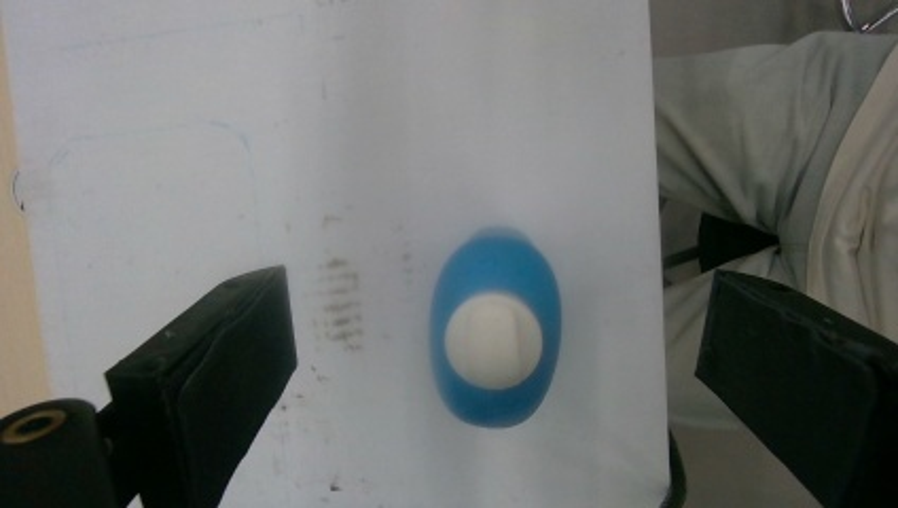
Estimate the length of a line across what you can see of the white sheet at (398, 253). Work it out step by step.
Actual size ≈ 49.5 cm
Endpoints: (34, 253), (657, 253)
Size in the image = 657 − 34 = 623 px
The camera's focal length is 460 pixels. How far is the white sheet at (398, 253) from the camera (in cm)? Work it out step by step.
Depth = focal length × actual size / size in the image = 460 × 49.5 / 623 = 36.5 cm
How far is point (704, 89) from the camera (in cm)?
42.9
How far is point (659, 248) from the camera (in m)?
0.327
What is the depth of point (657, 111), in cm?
44.0
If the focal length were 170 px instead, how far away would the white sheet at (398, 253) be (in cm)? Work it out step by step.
Depth = focal length × actual size / size in the image = 170 × 49.5 / 623 = 13.5 cm
